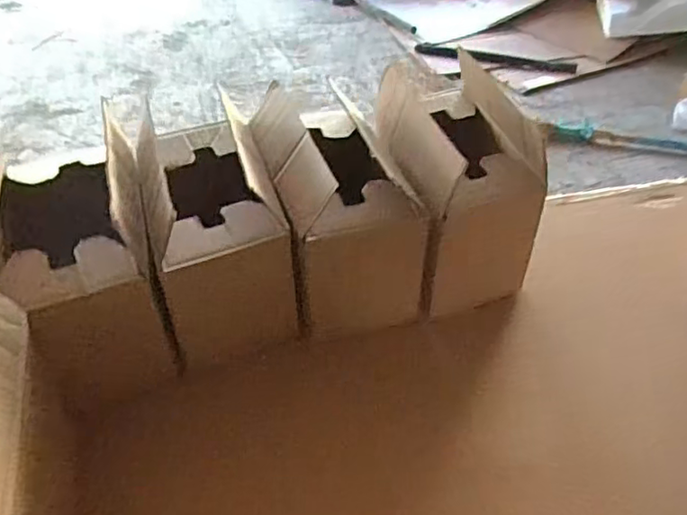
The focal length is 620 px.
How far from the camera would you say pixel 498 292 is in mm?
743

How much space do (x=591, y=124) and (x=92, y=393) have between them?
2453 mm

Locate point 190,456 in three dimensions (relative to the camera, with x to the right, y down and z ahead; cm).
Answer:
(-16.8, 21.9, 69.2)

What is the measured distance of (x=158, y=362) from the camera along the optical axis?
0.689 m

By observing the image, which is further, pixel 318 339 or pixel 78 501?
pixel 318 339

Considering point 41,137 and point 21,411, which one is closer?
point 21,411

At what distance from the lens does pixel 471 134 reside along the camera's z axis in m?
0.781

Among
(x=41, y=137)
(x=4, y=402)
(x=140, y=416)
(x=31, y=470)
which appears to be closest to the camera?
(x=4, y=402)

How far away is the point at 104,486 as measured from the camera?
0.643 meters

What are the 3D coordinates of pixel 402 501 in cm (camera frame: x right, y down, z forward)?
(6.7, 27.8, 71.1)

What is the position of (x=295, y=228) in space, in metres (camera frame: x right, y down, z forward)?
(-0.047, -0.029, 0.620)

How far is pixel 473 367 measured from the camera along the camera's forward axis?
725 mm

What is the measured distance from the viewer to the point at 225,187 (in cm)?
67.1

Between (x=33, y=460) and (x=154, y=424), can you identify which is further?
(x=154, y=424)

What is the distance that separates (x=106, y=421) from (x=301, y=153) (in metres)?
0.343

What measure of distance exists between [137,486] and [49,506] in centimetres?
8.4

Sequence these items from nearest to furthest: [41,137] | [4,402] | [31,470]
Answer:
1. [4,402]
2. [31,470]
3. [41,137]

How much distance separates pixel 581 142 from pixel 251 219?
2.316 metres

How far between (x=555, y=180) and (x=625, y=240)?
5.410 feet

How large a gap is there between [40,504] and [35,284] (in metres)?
0.218

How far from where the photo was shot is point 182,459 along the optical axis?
688mm

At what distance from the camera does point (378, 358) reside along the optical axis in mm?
741

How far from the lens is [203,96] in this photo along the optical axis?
2830mm
